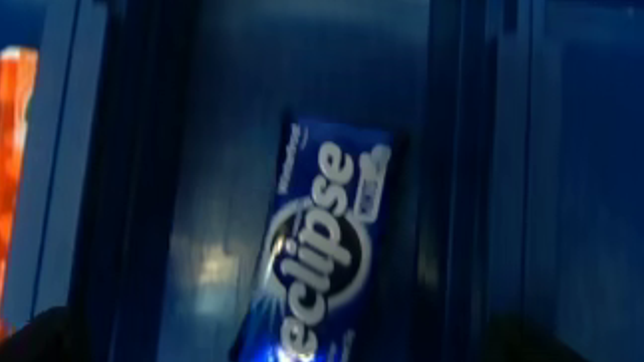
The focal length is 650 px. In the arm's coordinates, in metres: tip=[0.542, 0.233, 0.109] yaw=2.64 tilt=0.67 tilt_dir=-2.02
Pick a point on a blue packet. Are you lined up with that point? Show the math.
Blue packet: pixel (295, 339)
Spot straight below the gripper: (310, 273)
Offset right in the image ≈ -0.004 m
Offset up in the image ≈ -0.018 m
Image right, in the arm's axes = (cos(yaw), sin(yaw)) = (cos(2.64), sin(2.64)) = (-0.877, 0.481)
Image up, in the arm's axes = (-sin(yaw), cos(yaw)) = (-0.481, -0.877)
Move = offset right · image right + offset up · image up = -0.004 · (-0.877, 0.481) + (-0.018) · (-0.481, -0.877) = (0.012, 0.014) m
Target = tip + move = (0.542, 0.233) + (0.012, 0.014) = (0.554, 0.247) m
Length of the move = √(0.012² + 0.014²) = 0.018 m
Lined up (within 0.02 m)? 0.018 < 0.02, so yes
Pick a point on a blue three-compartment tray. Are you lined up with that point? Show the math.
Blue three-compartment tray: pixel (627, 26)
Spot straight below the gripper: (310, 273)
Offset right in the image ≈ 0.104 m
Offset up in the image ≈ 0.082 m
Image right, in the arm's axes = (cos(yaw), sin(yaw)) = (cos(2.64), sin(2.64)) = (-0.877, 0.481)
Image up, in the arm's axes = (-sin(yaw), cos(yaw)) = (-0.481, -0.877)
Move = offset right · image right + offset up · image up = 0.104 · (-0.877, 0.481) + 0.082 · (-0.481, -0.877) = (-0.131, -0.022) m
Target = tip + move = (0.542, 0.233) + (-0.131, -0.022) = (0.411, 0.211) m
Length of the move = √((-0.131)² + (-0.022)²) = 0.133 m
Lined up (within 0.02 m)? 0.133 ≥ 0.02, so no
